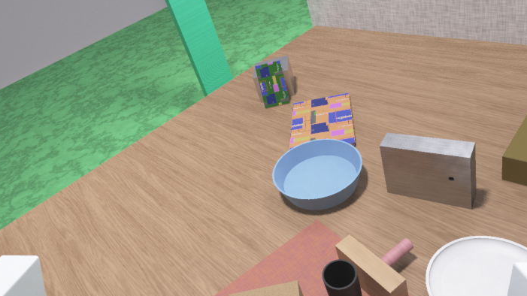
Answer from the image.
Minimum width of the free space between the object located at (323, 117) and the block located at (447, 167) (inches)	4.2 inches
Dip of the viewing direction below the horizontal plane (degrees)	34°
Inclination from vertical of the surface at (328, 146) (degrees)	19°
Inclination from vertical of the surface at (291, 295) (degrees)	90°
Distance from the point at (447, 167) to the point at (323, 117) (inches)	12.2 inches
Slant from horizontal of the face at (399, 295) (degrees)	90°
